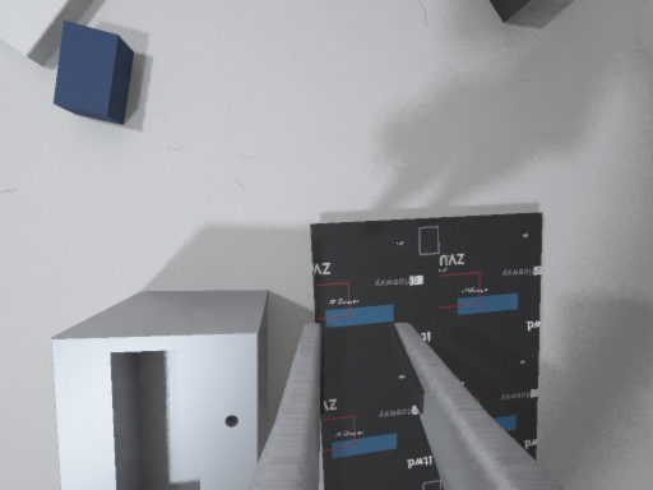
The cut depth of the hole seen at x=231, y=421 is 5mm.
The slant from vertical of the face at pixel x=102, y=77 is 90°.
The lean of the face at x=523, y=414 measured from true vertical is 90°.
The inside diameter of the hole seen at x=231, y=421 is 5mm.
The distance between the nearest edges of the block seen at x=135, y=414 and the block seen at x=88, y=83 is 83mm.
